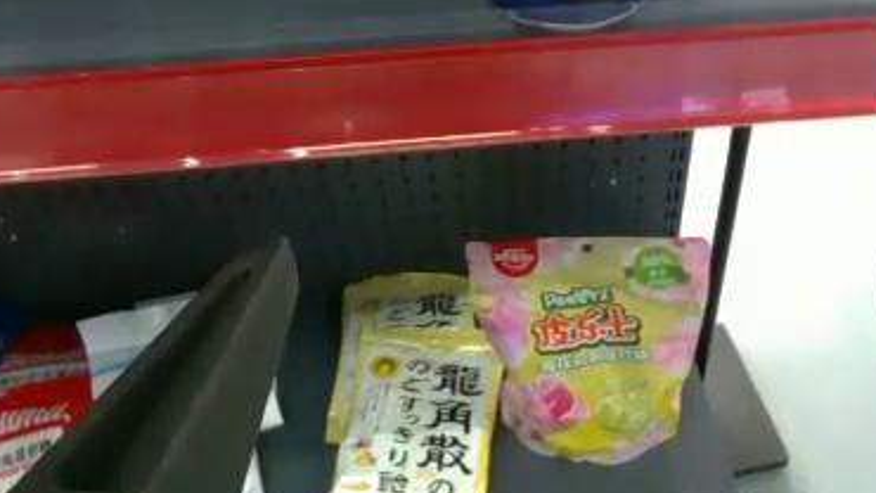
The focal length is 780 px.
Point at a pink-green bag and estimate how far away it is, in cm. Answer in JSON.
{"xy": [590, 340], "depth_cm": 60.1}
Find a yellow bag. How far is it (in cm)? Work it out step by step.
Pixel: (417, 423)
Endpoints: (350, 418), (491, 435)
Size in pixels = sqrt((491 - 350)^2 + (435 - 418)^2) = 142 px
Actual size: about 12.1 cm
Depth = focal length * actual size / size in pixels = 780 * 12.1 / 142 = 66.5 cm
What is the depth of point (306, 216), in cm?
75.5
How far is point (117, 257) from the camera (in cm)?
76.1
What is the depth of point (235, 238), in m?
0.76
